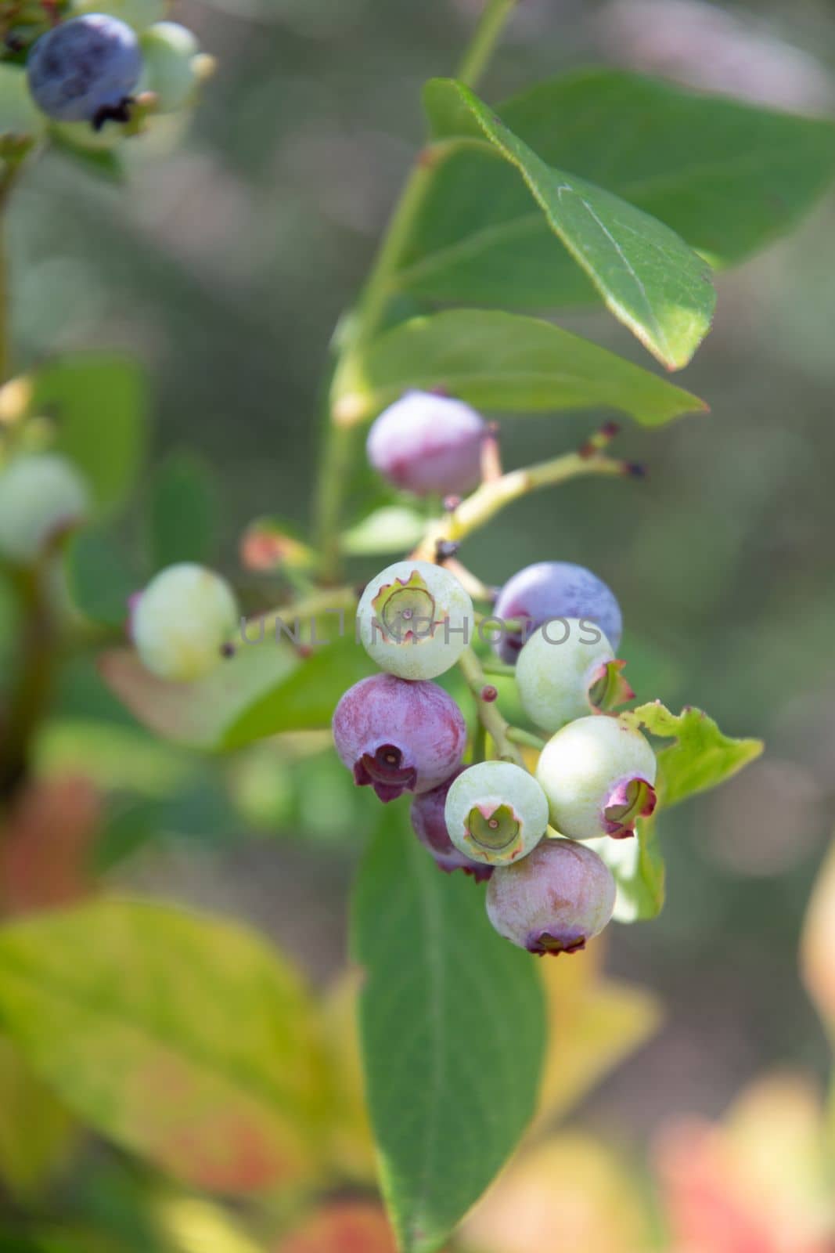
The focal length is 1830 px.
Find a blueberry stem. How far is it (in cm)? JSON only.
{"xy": [511, 492], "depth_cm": 18.0}
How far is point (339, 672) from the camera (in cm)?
17.9
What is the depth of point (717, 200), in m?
0.20
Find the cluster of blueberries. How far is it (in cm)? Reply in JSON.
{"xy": [551, 693], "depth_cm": 16.0}
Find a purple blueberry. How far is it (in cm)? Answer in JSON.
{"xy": [552, 897], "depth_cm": 15.1}
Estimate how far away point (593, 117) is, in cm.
20.0
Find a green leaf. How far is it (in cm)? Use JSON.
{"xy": [502, 370], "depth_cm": 18.5}
